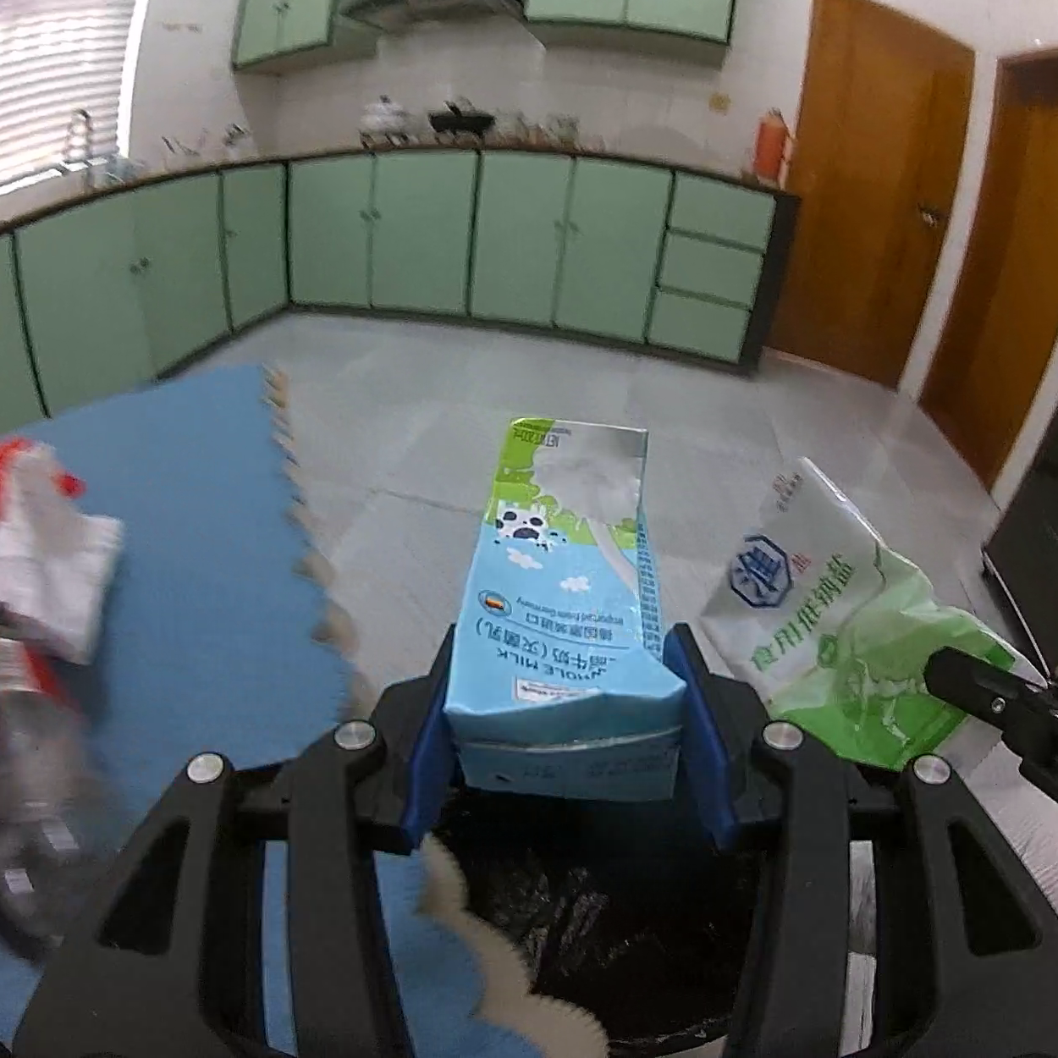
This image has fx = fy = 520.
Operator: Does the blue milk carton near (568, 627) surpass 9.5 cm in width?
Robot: No.
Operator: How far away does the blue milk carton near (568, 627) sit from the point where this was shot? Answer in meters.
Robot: The depth is 0.113 m.
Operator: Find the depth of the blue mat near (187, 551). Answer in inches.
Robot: Around 7.7 in.
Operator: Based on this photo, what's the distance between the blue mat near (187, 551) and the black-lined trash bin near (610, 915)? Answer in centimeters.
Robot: Close to 51.6 cm.
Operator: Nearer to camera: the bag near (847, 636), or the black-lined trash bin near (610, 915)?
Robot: The bag, I think.
